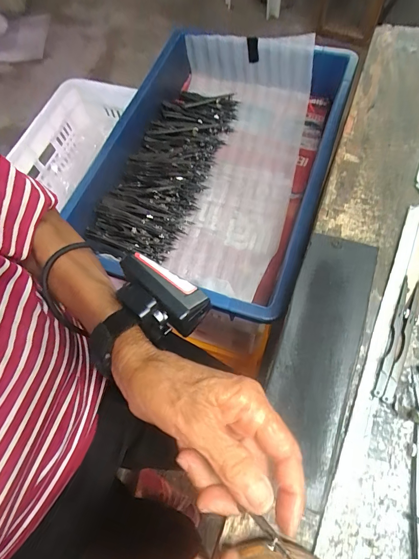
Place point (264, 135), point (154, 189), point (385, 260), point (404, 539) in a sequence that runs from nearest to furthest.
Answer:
point (404, 539), point (385, 260), point (154, 189), point (264, 135)

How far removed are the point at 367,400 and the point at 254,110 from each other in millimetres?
448

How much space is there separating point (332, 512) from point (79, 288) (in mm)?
242

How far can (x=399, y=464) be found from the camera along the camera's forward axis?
24.0 cm

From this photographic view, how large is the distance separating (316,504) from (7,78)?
1.69 m

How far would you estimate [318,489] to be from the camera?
22.8 cm

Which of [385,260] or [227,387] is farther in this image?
[385,260]

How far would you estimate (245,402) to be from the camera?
0.634ft

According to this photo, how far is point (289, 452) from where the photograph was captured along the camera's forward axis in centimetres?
18.6

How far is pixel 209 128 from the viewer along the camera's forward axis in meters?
0.48

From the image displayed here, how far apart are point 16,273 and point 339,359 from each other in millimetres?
261

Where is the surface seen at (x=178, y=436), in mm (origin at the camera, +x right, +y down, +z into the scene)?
(-17, 87, 184)

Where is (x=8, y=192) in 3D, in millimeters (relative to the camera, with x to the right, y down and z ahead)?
(-153, -67, 254)

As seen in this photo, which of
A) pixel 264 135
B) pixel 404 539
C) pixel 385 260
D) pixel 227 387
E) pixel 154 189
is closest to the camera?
pixel 227 387

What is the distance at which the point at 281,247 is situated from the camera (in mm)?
428

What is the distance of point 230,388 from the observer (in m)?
0.19

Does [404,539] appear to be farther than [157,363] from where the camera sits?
Yes

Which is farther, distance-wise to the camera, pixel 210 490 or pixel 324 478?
pixel 324 478

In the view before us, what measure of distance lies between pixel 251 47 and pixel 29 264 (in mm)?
423

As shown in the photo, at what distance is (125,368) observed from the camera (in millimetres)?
207

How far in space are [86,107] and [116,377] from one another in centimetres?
57.9

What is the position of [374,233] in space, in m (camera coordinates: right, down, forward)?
(0.155, -0.043, 0.312)

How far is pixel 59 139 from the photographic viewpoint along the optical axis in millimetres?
617
